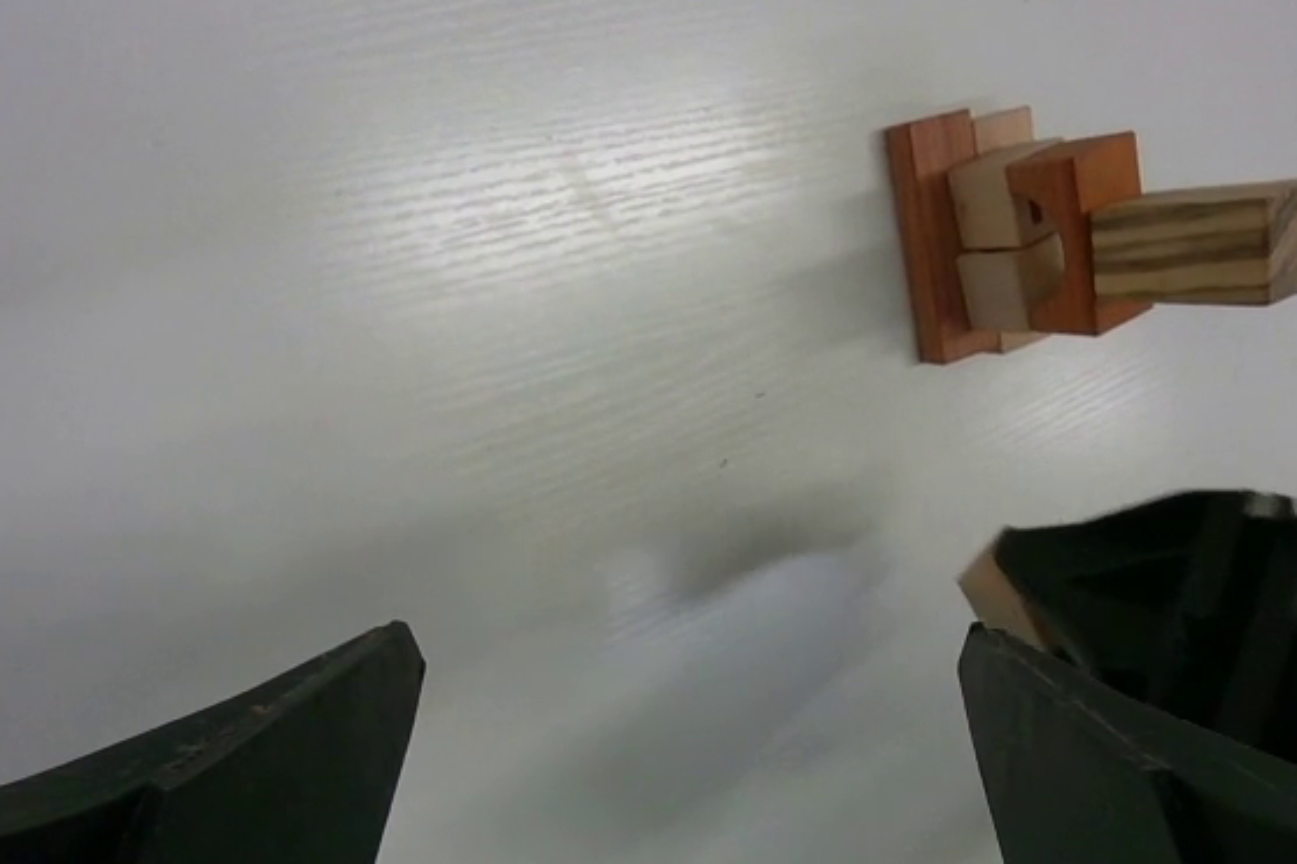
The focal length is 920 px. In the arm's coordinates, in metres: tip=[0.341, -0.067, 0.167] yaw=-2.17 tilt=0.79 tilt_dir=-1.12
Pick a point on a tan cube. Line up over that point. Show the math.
Tan cube: at (1000, 220)
Where the gripper would land: (472, 500)
Error right in the picture ~ 0.182 m
Error up in the picture ~ 0.090 m
Picture right, in the arm's axes = (cos(yaw), sin(yaw)) = (cos(-2.17), sin(-2.17)) = (-0.564, -0.826)
Picture up, in the arm's axes = (-sin(yaw), cos(yaw)) = (0.826, -0.564)
Move = error right * picture right + error up * picture up = 0.182 * (-0.564, -0.826) + 0.090 * (0.826, -0.564) = (-0.028, -0.201) m
New position = tip + move = (0.341, -0.067) + (-0.028, -0.201) = (0.313, -0.268) m
Distance to move = sqrt((-0.028)**2 + (-0.201)**2) = 0.203 m
Lined up already (within 0.02 m)? 0.203 >= 0.02, so no
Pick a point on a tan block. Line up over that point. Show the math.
Tan block: at (1004, 282)
Where the gripper would land: (472, 500)
Error right in the picture ~ 0.188 m
Error up in the picture ~ 0.069 m
Picture right, in the arm's axes = (cos(yaw), sin(yaw)) = (cos(-2.17), sin(-2.17)) = (-0.564, -0.826)
Picture up, in the arm's axes = (-sin(yaw), cos(yaw)) = (0.826, -0.564)
Move = error right * picture right + error up * picture up = 0.188 * (-0.564, -0.826) + 0.069 * (0.826, -0.564) = (-0.049, -0.194) m
New position = tip + move = (0.341, -0.067) + (-0.049, -0.194) = (0.292, -0.261) m
Distance to move = sqrt((-0.049)**2 + (-0.194)**2) = 0.200 m
Lined up already (within 0.02 m)? 0.200 >= 0.02, so no
